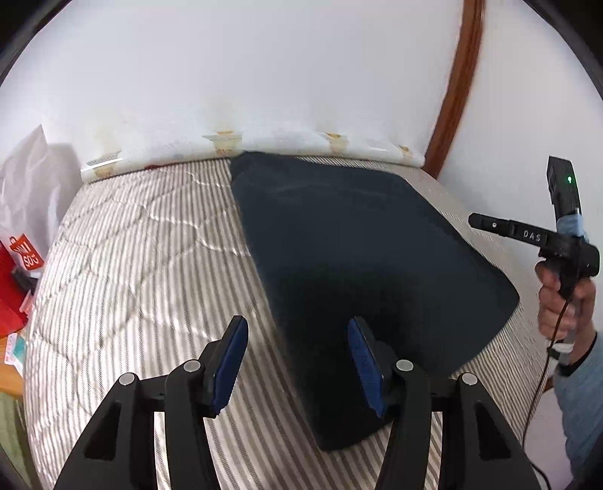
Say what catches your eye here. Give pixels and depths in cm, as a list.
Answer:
- bed [124,264]: 20.5 cm

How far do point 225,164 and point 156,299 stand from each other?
0.939 feet

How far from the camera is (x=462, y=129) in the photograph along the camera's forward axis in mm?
481

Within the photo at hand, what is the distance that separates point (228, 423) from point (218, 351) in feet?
0.303

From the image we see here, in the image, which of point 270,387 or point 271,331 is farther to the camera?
point 271,331

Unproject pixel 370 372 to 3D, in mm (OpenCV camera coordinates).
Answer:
(29, 44, 81)

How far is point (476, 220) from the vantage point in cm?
23.7

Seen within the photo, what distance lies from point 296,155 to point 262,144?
0.079m

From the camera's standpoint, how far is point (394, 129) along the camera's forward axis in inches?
20.09

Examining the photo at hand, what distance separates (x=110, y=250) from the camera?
0.213 meters

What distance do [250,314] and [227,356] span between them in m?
0.113

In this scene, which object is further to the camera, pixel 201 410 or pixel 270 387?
pixel 270 387

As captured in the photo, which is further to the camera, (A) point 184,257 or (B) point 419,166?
(B) point 419,166

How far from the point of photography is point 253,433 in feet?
0.424

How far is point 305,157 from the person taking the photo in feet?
1.508

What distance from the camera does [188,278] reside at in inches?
8.23

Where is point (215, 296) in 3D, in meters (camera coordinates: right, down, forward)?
(-0.073, 0.033, 0.201)

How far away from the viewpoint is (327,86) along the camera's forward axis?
1.242ft
